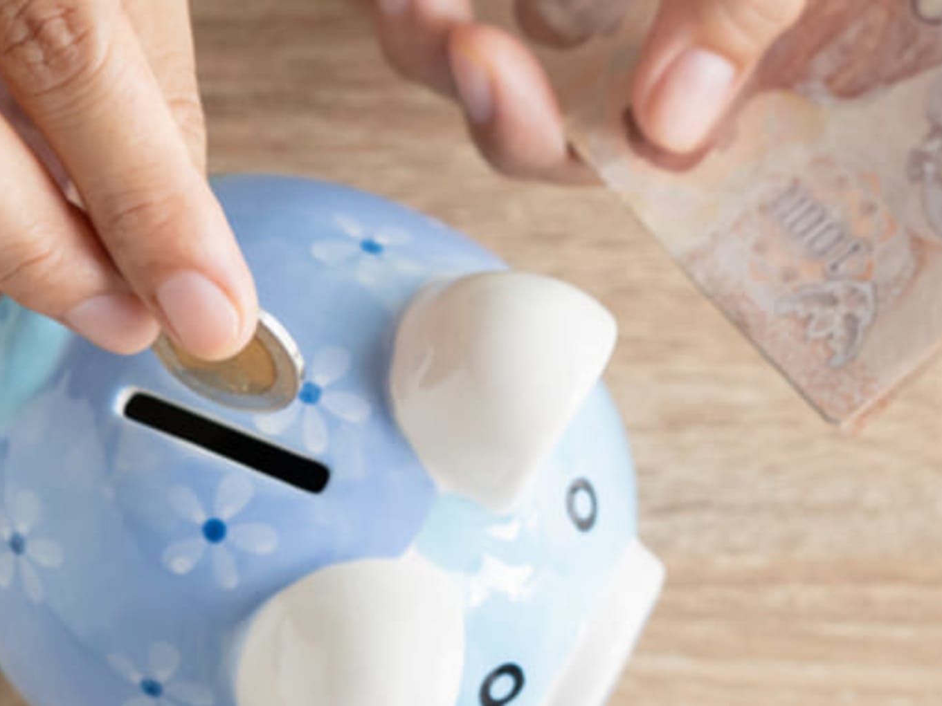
Question: Along its longest axis, how long is the coin slot near (228, 442)? Roughly is fine. Tell me briefly.
Answer: Around 3 cm, longest side.

Question: Quick check: width of the piggy bank ear near (494, 375)? Roughly is fine. Tell me briefly.
Answer: 3 cm, roughly.

Question: How far from the piggy bank ear near (494, 375) is the coin slot near (228, 442)? Roughly is fine. Tell me briefly.
Answer: About 4 cm apart.

Question: Work out how far the piggy bank ear near (494, 375) is from the camera's viewpoint. Roughly is fine. Tell me briefly.
Answer: About 28 cm from the camera.

Question: How far away does the coin slot near (228, 442) sit from the point where this was shot? Roughly is fine. Tell me briefly.
Answer: Roughly 30 cm from the viewpoint.

